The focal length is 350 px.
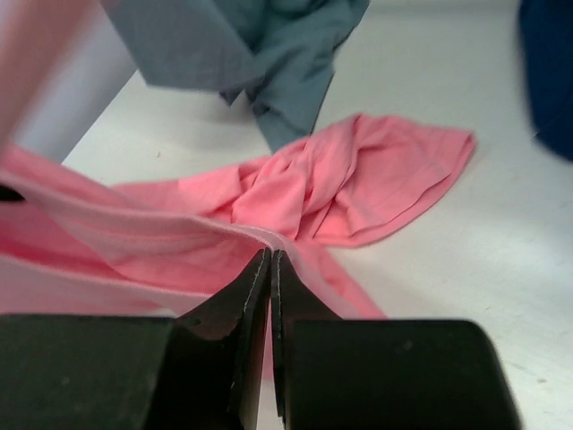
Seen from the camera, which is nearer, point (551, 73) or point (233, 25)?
point (551, 73)

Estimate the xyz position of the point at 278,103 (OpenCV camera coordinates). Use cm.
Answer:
(-1.0, -14.4, 43.3)

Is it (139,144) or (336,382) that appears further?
(139,144)

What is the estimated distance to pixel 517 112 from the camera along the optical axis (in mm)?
318

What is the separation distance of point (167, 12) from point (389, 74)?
0.809ft

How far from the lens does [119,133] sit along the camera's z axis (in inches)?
24.24

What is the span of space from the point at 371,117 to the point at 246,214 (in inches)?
6.33

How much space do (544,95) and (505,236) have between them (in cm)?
12.3

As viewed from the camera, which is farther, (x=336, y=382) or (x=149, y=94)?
(x=149, y=94)

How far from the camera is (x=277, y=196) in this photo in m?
0.335

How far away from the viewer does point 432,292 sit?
10.88 inches

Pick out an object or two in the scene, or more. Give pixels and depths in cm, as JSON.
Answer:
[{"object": "garment", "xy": [357, 184], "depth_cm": 34.1}]

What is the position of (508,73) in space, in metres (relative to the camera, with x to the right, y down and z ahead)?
(0.218, -0.145, 0.340)

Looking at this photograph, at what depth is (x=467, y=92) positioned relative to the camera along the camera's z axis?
13.80 inches

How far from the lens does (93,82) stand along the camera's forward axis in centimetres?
68.9

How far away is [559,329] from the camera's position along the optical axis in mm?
232

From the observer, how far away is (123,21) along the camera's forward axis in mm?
334

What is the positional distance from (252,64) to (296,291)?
1.106 ft
